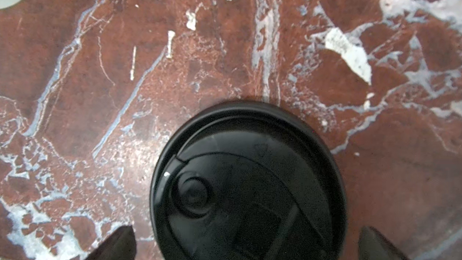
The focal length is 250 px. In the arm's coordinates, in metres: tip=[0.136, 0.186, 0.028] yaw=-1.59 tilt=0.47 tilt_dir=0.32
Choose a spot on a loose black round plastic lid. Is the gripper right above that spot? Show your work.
Loose black round plastic lid: at (247, 198)
Spot straight below the gripper: (248, 229)
Offset right in the picture ≈ 0.000 m
Offset up in the picture ≈ 0.012 m
Picture right, in the arm's axes = (cos(yaw), sin(yaw)) = (cos(-1.59), sin(-1.59)) = (-0.019, -1.000)
Picture up, in the arm's axes = (-sin(yaw), cos(yaw)) = (1.000, -0.019)
Move = offset right · picture right + offset up · picture up = 0.000 · (-0.019, -1.000) + 0.012 · (1.000, -0.019) = (0.012, 0.000) m
Target = tip + move = (0.136, 0.186) + (0.012, 0.000) = (0.148, 0.186) m
Length of the move = √(0.012² + 0.000²) = 0.012 m
Lined up (within 0.02 m)? 0.012 < 0.02, so yes
